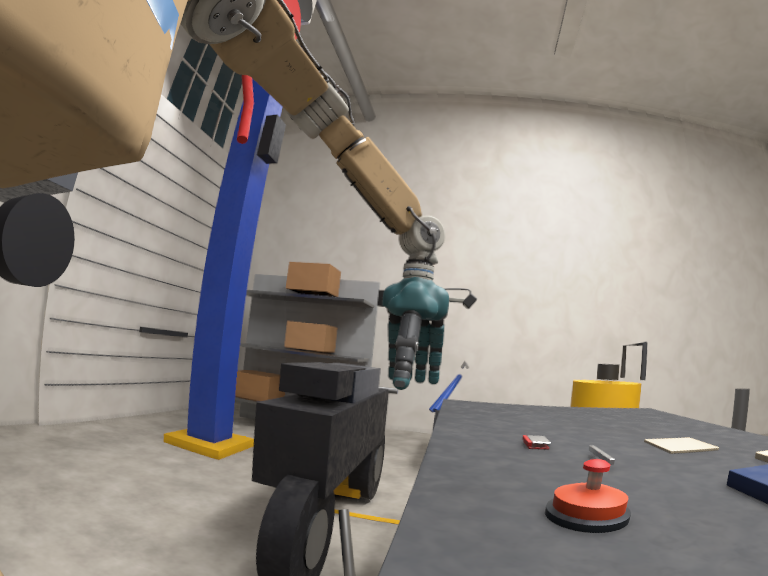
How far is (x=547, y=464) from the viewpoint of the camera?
671 millimetres

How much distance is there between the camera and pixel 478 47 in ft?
14.880

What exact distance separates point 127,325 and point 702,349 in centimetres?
717.3

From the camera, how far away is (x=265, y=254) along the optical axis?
5779 mm

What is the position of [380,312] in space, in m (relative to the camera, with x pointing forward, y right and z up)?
(5.313, -0.047, -0.326)

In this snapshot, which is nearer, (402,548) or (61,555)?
(402,548)

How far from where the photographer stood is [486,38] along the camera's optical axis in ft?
14.226

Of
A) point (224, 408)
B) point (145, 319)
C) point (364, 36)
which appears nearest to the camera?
point (224, 408)

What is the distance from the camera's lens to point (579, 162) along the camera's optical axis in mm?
5137

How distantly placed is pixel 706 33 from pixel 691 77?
0.939m

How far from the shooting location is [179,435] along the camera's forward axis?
2.982 meters

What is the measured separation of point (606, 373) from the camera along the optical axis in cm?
263.6

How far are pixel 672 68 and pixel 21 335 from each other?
7825mm

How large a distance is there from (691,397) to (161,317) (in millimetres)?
6890

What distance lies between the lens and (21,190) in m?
1.322

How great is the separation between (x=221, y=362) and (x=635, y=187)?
5.744 m

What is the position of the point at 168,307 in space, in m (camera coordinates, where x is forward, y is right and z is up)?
(4.078, -2.443, -0.221)

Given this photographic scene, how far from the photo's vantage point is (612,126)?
512.2cm

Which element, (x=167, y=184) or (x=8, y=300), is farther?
(x=167, y=184)

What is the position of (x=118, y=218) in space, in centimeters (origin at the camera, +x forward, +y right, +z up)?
(321.8, -255.4, 66.8)

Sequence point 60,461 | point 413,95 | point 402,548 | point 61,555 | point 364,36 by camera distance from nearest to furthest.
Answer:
point 402,548, point 61,555, point 60,461, point 364,36, point 413,95

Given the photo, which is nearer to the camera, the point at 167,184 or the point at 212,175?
the point at 167,184

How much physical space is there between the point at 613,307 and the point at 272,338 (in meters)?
4.424
